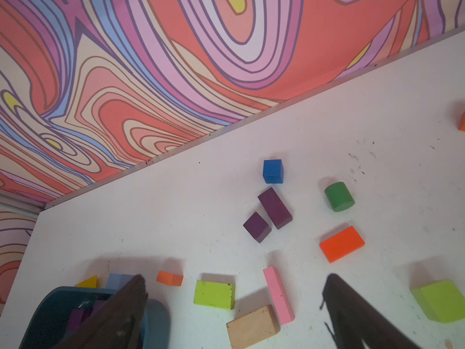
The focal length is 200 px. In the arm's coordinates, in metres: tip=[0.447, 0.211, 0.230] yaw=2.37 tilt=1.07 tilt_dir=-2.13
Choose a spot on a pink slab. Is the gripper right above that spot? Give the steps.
Pink slab: at (285, 314)
Going straight down, the gripper lands at: (291, 300)
Error right in the picture ≈ -0.005 m
Error up in the picture ≈ -0.015 m
Picture right, in the arm's axes = (cos(yaw), sin(yaw)) = (cos(2.37), sin(2.37)) = (-0.717, 0.697)
Picture up, in the arm's axes = (-sin(yaw), cos(yaw)) = (-0.697, -0.717)
Move = error right × picture right + error up × picture up = -0.005 × (-0.717, 0.697) + (-0.015) × (-0.697, -0.717) = (0.014, 0.007) m
New position = tip + move = (0.447, 0.211) + (0.014, 0.007) = (0.461, 0.218) m
Length of the move = √(0.014² + 0.007²) = 0.016 m
Lined up (within 0.02 m)? 0.016 < 0.02, so yes
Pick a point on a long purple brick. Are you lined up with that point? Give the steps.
Long purple brick: at (280, 215)
Going straight down, the gripper lands at: (291, 300)
Error right in the picture ≈ 0.000 m
Error up in the picture ≈ 0.107 m
Picture right, in the arm's axes = (cos(yaw), sin(yaw)) = (cos(2.37), sin(2.37)) = (-0.717, 0.697)
Picture up, in the arm's axes = (-sin(yaw), cos(yaw)) = (-0.697, -0.717)
Move = error right × picture right + error up × picture up = 0.000 × (-0.717, 0.697) + 0.107 × (-0.697, -0.717) = (-0.075, -0.077) m
New position = tip + move = (0.447, 0.211) + (-0.075, -0.077) = (0.372, 0.134) m
Length of the move = √((-0.075)² + (-0.077)²) = 0.107 m
Lined up (within 0.02 m)? 0.107 ≥ 0.02, so no
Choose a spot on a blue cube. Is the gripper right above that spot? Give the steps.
Blue cube: at (272, 165)
Going straight down, the gripper lands at: (291, 300)
Error right in the picture ≈ -0.001 m
Error up in the picture ≈ 0.186 m
Picture right, in the arm's axes = (cos(yaw), sin(yaw)) = (cos(2.37), sin(2.37)) = (-0.717, 0.697)
Picture up, in the arm's axes = (-sin(yaw), cos(yaw)) = (-0.697, -0.717)
Move = error right × picture right + error up × picture up = -0.001 × (-0.717, 0.697) + 0.186 × (-0.697, -0.717) = (-0.129, -0.134) m
New position = tip + move = (0.447, 0.211) + (-0.129, -0.134) = (0.318, 0.077) m
Length of the move = √((-0.129)² + (-0.134)²) = 0.186 m
Lined up (within 0.02 m)? 0.186 ≥ 0.02, so no
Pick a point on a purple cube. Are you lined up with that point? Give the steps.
Purple cube: at (258, 228)
Going straight down, the gripper lands at: (291, 300)
Error right in the picture ≈ -0.033 m
Error up in the picture ≈ 0.087 m
Picture right, in the arm's axes = (cos(yaw), sin(yaw)) = (cos(2.37), sin(2.37)) = (-0.717, 0.697)
Picture up, in the arm's axes = (-sin(yaw), cos(yaw)) = (-0.697, -0.717)
Move = error right × picture right + error up × picture up = -0.033 × (-0.717, 0.697) + 0.087 × (-0.697, -0.717) = (-0.037, -0.085) m
New position = tip + move = (0.447, 0.211) + (-0.037, -0.085) = (0.410, 0.126) m
Length of the move = √((-0.037)² + (-0.085)²) = 0.093 m
Lined up (within 0.02 m)? 0.093 ≥ 0.02, so no
